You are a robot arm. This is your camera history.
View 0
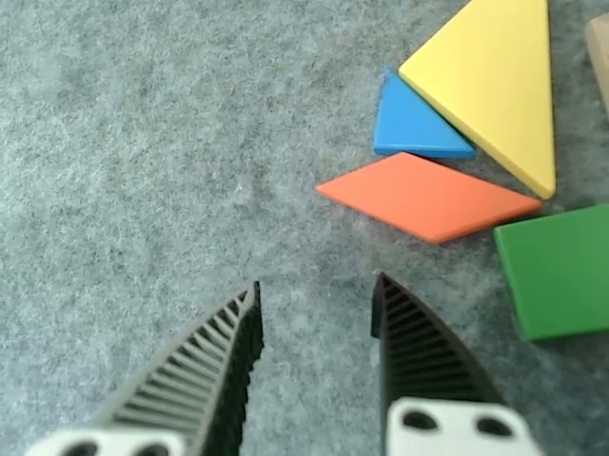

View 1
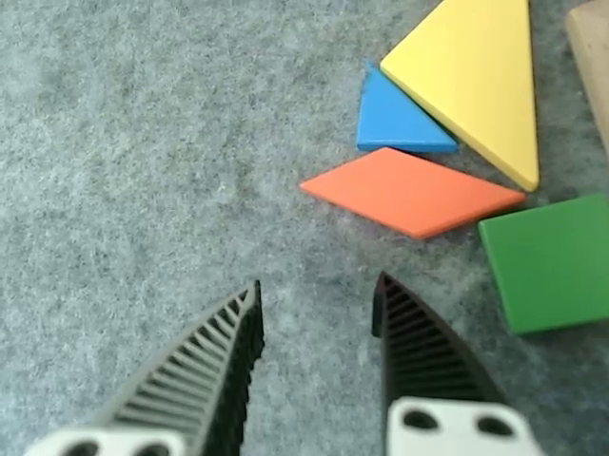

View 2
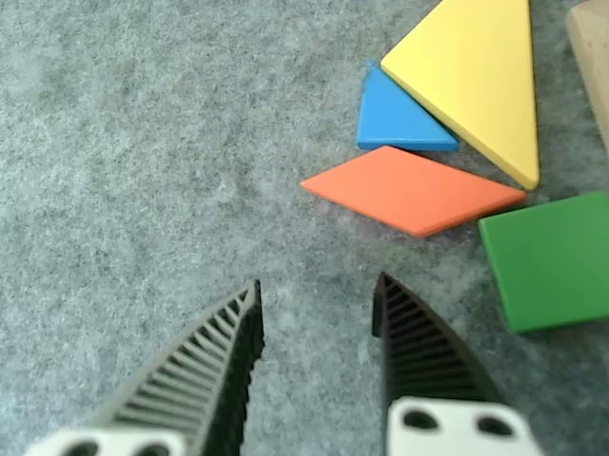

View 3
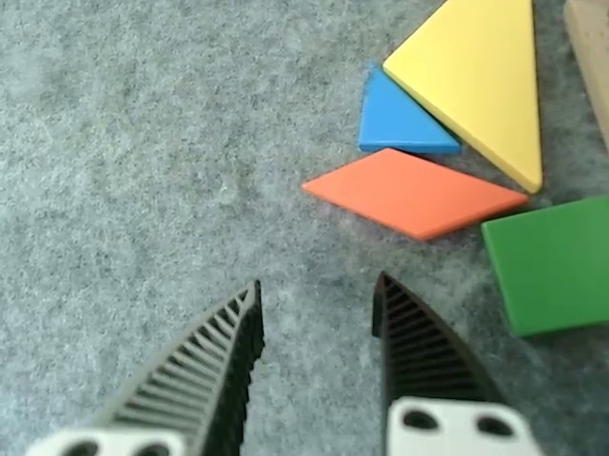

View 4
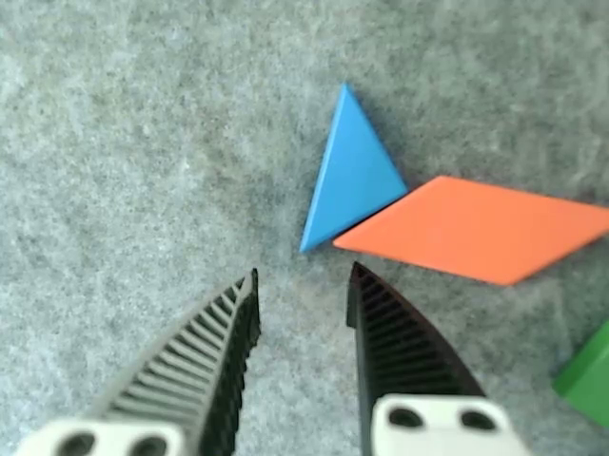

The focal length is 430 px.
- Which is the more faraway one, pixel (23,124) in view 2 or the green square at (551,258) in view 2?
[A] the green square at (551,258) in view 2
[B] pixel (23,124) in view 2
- [B]
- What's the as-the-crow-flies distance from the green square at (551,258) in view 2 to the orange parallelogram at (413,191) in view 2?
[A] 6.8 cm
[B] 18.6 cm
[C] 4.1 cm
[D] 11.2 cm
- [C]
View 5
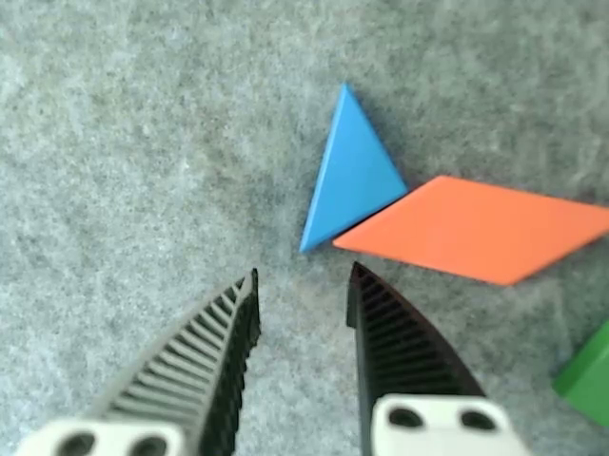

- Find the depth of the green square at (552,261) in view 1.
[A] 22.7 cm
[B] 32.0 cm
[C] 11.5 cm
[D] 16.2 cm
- [C]
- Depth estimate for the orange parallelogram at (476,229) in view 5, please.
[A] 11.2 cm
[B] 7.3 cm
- [A]
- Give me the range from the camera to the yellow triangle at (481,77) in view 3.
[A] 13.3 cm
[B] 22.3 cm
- [A]
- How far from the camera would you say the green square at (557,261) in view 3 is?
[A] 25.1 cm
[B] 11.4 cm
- [B]
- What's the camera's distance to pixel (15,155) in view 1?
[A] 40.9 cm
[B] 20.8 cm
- [B]
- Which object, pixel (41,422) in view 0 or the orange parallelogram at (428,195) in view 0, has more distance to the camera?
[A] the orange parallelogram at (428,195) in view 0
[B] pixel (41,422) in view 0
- [B]
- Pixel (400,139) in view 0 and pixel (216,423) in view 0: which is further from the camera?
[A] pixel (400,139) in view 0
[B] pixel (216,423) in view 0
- [A]
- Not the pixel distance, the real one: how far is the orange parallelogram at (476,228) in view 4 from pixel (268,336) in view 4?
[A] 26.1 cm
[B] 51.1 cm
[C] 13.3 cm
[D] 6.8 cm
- [D]
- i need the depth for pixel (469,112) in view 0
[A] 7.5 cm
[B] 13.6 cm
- [B]
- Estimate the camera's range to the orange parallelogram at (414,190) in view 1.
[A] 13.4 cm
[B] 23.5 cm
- [A]
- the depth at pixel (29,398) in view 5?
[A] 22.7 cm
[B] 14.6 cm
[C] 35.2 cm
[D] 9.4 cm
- [B]
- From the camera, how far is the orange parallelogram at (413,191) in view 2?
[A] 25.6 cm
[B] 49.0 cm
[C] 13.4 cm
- [C]
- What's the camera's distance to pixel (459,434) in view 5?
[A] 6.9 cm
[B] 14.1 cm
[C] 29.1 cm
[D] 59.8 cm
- [A]
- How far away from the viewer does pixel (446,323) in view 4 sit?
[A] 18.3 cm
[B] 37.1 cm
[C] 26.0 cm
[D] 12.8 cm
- [D]
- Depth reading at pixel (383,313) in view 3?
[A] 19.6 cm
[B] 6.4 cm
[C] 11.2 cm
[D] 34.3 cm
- [C]
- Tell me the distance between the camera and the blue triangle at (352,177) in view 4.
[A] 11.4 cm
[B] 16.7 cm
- [A]
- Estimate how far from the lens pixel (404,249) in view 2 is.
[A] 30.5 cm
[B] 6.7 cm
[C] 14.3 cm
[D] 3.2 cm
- [C]
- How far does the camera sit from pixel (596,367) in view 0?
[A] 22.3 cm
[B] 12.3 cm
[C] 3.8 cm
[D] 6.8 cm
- [B]
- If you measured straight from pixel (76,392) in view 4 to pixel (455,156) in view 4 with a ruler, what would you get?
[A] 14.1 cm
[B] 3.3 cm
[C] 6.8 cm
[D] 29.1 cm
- [A]
